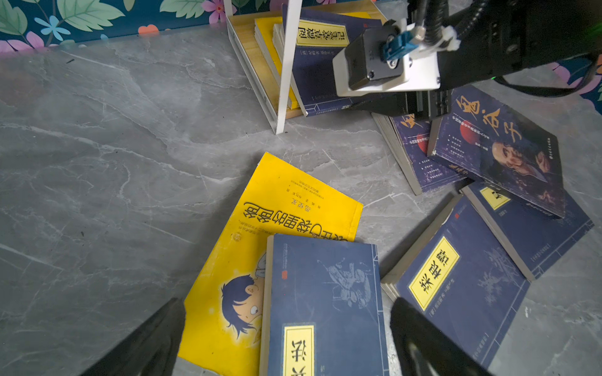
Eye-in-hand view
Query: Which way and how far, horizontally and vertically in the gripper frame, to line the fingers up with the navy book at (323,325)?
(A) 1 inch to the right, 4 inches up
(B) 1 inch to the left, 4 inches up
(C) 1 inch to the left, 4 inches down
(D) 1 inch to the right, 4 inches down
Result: D
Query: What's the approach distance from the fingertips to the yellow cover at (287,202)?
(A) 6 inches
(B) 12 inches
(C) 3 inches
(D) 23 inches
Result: A
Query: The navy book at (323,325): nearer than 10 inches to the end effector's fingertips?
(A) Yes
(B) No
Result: A
